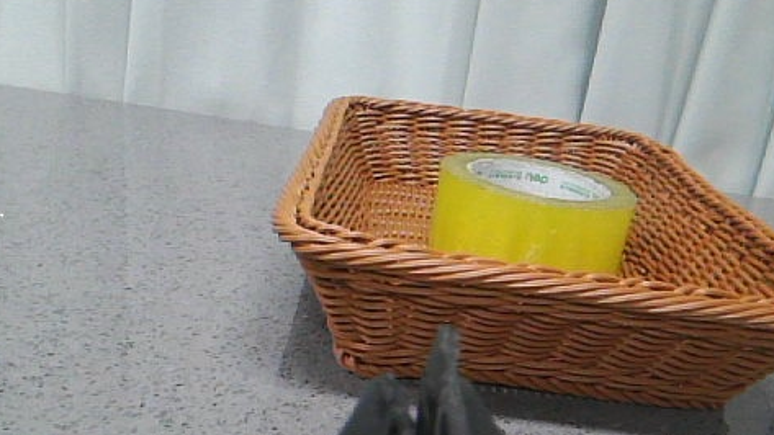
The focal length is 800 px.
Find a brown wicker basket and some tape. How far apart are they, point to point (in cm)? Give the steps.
Brown wicker basket: at (717, 301), depth ≈ 29.8 cm
Tape: at (514, 208), depth ≈ 40.3 cm
Offset across the image ≈ 7.5 cm
Depth offset = 40.3 - 29.8 = 10.5 cm
Distance = √(offset across the image² + depth offset²) = √(7.5² + 10.5²) = 12.9 cm
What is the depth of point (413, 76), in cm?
76.2
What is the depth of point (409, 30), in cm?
74.5
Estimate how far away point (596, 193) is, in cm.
46.6
